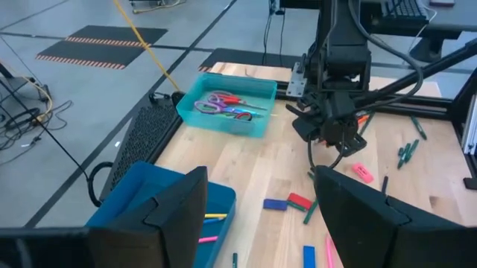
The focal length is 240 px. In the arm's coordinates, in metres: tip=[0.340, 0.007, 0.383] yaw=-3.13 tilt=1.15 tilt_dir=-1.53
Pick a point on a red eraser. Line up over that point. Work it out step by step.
Red eraser: pixel (295, 198)
Where the gripper would land: below the image
Offset right in the image ≈ 0.086 m
Offset up in the image ≈ 0.215 m
Image right, in the arm's axes = (cos(yaw), sin(yaw)) = (cos(-3.13), sin(-3.13)) = (-1.000, -0.012)
Image up, in the arm's axes = (-sin(yaw), cos(yaw)) = (0.012, -1.000)
Move = offset right × image right + offset up × image up = 0.086 × (-1.000, -0.012) + 0.215 × (0.012, -1.000) = (-0.083, -0.216) m
New position = tip + move = (0.340, 0.007) + (-0.083, -0.216) = (0.257, -0.209) m
Distance to move = √((-0.083)² + (-0.216)²) = 0.231 m
Lined up before moving (within 0.02 m)? 0.231 ≥ 0.02, so no
